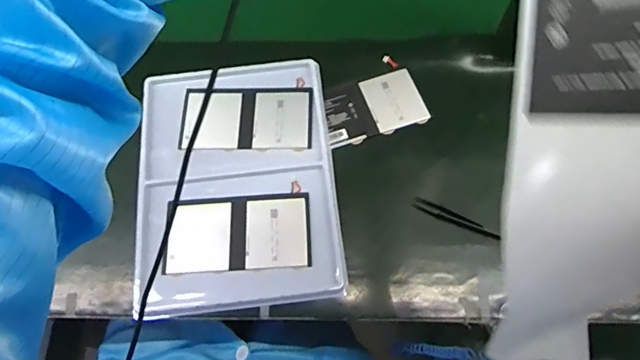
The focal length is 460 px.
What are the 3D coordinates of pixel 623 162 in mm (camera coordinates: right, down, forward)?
(101, -6, 153)

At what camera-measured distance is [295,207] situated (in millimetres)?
567

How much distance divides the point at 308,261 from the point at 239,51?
0.318m

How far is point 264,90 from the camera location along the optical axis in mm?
630

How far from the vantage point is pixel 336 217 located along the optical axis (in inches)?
22.09

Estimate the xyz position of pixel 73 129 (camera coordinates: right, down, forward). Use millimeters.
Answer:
(-107, -22, 199)

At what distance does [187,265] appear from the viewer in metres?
0.543

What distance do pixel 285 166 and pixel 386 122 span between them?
148mm

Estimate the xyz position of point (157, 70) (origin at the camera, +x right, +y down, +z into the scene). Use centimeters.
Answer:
(-22.6, -15.3, 64.2)

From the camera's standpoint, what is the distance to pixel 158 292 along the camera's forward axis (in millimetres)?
529

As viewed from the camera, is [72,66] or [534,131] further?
[72,66]

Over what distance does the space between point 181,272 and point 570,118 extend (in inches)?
18.53

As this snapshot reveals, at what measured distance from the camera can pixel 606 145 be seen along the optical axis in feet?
0.511

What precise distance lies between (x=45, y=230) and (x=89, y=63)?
78 mm

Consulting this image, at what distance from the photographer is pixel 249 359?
579 mm

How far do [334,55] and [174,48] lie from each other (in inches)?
8.97

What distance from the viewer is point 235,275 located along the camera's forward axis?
0.535 m

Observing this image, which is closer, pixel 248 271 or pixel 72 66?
pixel 72 66

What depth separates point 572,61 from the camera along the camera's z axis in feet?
0.531

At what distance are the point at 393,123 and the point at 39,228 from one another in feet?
1.554

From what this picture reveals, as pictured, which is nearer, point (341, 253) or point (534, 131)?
point (534, 131)

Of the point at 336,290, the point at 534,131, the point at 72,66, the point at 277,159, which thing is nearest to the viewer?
the point at 534,131

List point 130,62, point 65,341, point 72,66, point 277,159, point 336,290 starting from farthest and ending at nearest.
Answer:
point 65,341
point 277,159
point 336,290
point 130,62
point 72,66
